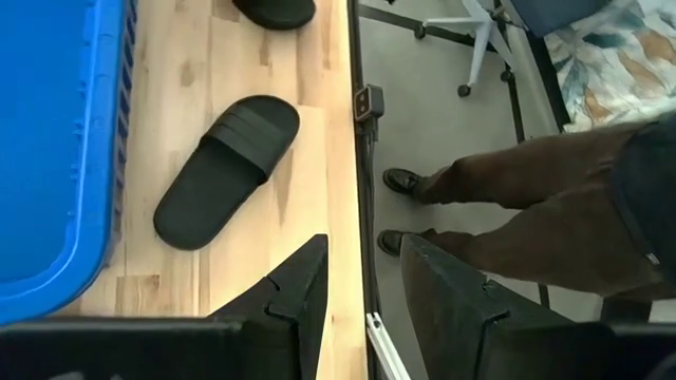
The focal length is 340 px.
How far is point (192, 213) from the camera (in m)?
0.407
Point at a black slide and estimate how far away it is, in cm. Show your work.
Location: (245, 143)
Edge pixels: (176, 247), (274, 97)
Apparent size = √((274 - 176)² + (247 - 97)²) = 179 px
Physical size ≈ 23.1 cm
Depth = focal length · physical size / apparent size = 340 · 23.1 / 179 = 43.9 cm
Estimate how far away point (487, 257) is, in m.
1.080
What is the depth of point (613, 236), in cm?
70.7
